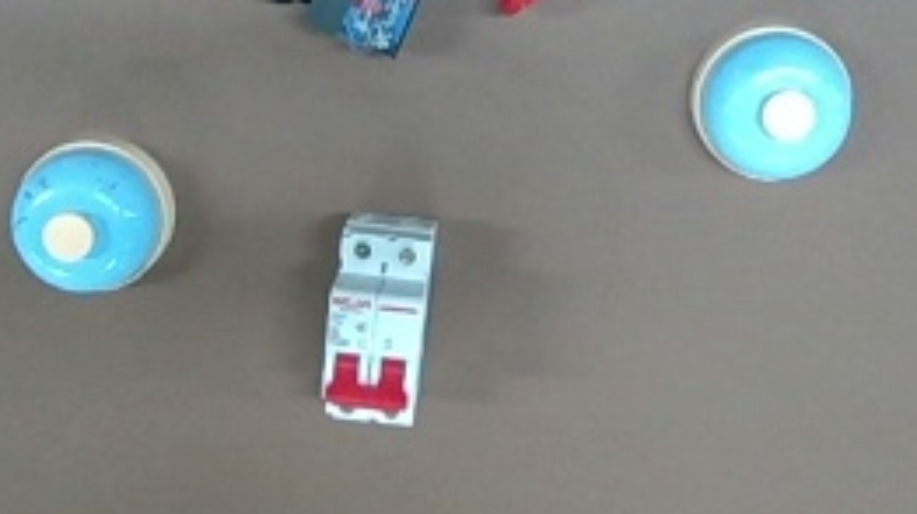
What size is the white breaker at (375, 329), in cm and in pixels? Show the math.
True size ~ 7.9 cm
Edges: (365, 422), (388, 217)
Size in the image = sqrt((388 - 365)**2 + (422 - 217)**2) = 206 px
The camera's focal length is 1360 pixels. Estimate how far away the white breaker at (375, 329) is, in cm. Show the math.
Depth = focal length * true size / size in the image = 1360 * 7.9 / 206 = 52.2 cm
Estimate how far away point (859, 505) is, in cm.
58.2
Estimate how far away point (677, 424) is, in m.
0.58
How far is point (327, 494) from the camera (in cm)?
58.6
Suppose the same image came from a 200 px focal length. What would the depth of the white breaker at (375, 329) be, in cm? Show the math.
Depth = focal length * true size / size in the image = 200 * 7.9 / 206 = 7.7 cm
